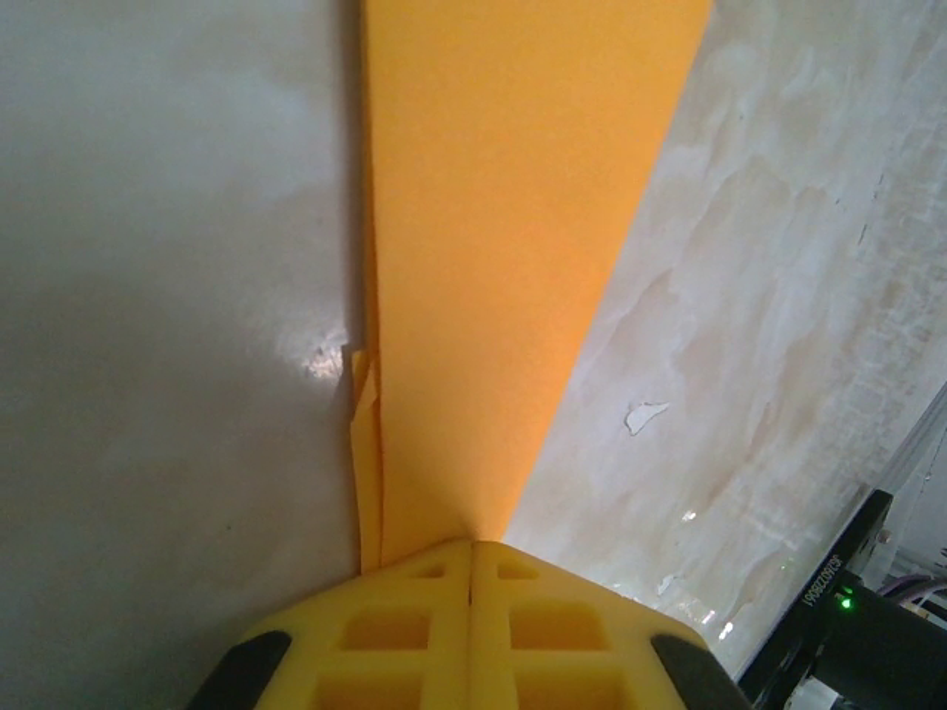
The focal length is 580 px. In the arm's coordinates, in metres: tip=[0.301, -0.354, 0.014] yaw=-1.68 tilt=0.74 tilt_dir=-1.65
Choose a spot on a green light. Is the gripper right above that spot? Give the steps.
Green light: at (845, 602)
Where the gripper would land: (461, 566)
Offset right in the picture ≈ 0.277 m
Offset up in the picture ≈ -0.194 m
Picture right, in the arm's axes = (cos(yaw), sin(yaw)) = (cos(-1.68), sin(-1.68)) = (-0.109, -0.994)
Picture up, in the arm's axes = (-sin(yaw), cos(yaw)) = (0.994, -0.109)
Move = offset right · picture right + offset up · picture up = 0.277 · (-0.109, -0.994) + (-0.194) · (0.994, -0.109) = (-0.223, -0.254) m
Target = tip + move = (0.301, -0.354) + (-0.223, -0.254) = (0.078, -0.608) m
Length of the move = √((-0.223)² + (-0.254)²) = 0.338 m
Lined up (within 0.02 m)? 0.338 ≥ 0.02, so no
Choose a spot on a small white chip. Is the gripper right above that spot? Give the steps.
Small white chip: at (644, 417)
Where the gripper would land: (461, 566)
Offset right in the picture ≈ 0.049 m
Offset up in the picture ≈ 0.009 m
Picture right, in the arm's axes = (cos(yaw), sin(yaw)) = (cos(-1.68), sin(-1.68)) = (-0.109, -0.994)
Picture up, in the arm's axes = (-sin(yaw), cos(yaw)) = (0.994, -0.109)
Move = offset right · picture right + offset up · picture up = 0.049 · (-0.109, -0.994) + 0.009 · (0.994, -0.109) = (0.004, -0.050) m
Target = tip + move = (0.301, -0.354) + (0.004, -0.050) = (0.305, -0.404) m
Length of the move = √(0.004² + (-0.050)²) = 0.050 m
Lined up (within 0.02 m)? 0.050 ≥ 0.02, so no
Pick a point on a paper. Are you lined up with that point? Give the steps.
Paper: at (503, 224)
Where the gripper would land: (461, 566)
Offset right in the picture ≈ 0.003 m
Offset up in the picture ≈ 0.056 m
Picture right, in the arm's axes = (cos(yaw), sin(yaw)) = (cos(-1.68), sin(-1.68)) = (-0.109, -0.994)
Picture up, in the arm's axes = (-sin(yaw), cos(yaw)) = (0.994, -0.109)
Move = offset right · picture right + offset up · picture up = 0.003 · (-0.109, -0.994) + 0.056 · (0.994, -0.109) = (0.055, -0.009) m
Target = tip + move = (0.301, -0.354) + (0.055, -0.009) = (0.356, -0.363) m
Length of the move = √(0.055² + (-0.009)²) = 0.056 m
Lined up (within 0.02 m)? 0.056 ≥ 0.02, so no
